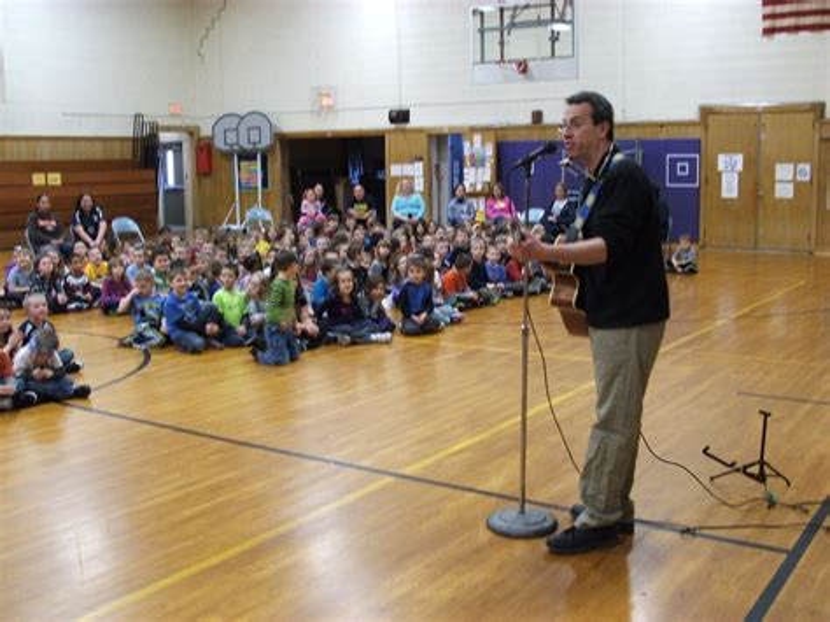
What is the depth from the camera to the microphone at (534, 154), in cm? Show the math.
Edges: (512, 169), (556, 142)
True size across the line of sight ≈ 22.4 cm
Apparent size = √((556 − 512)² + (169 − 142)²) = 52 px
Focal length ≈ 960 px
Distance = focal length × true size ÷ apparent size = 960 × 22.4 ÷ 52 = 413.5 cm
